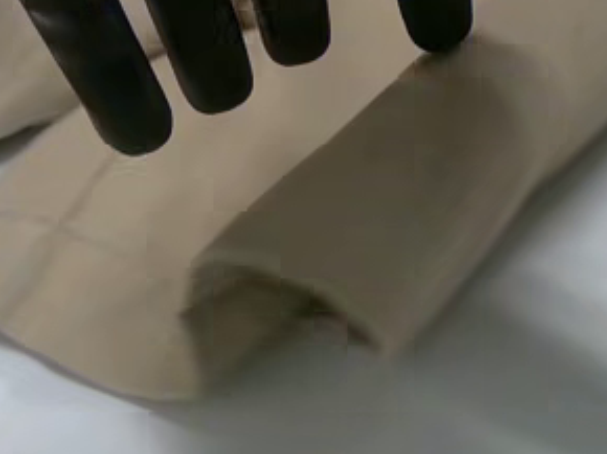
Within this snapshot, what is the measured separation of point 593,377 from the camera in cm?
16.6

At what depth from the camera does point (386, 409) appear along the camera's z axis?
17.9cm

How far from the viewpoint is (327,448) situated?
0.579 feet

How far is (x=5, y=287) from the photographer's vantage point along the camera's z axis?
0.840 ft

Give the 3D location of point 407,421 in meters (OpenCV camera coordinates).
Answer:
(0.022, 0.042, 0.174)

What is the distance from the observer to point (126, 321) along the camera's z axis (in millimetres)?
222

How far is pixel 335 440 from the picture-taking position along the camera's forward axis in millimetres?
177

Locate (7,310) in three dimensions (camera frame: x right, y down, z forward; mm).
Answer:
(-85, 24, 251)

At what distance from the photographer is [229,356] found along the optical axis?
0.196m

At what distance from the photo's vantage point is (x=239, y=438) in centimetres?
18.7

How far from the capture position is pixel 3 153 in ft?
1.168
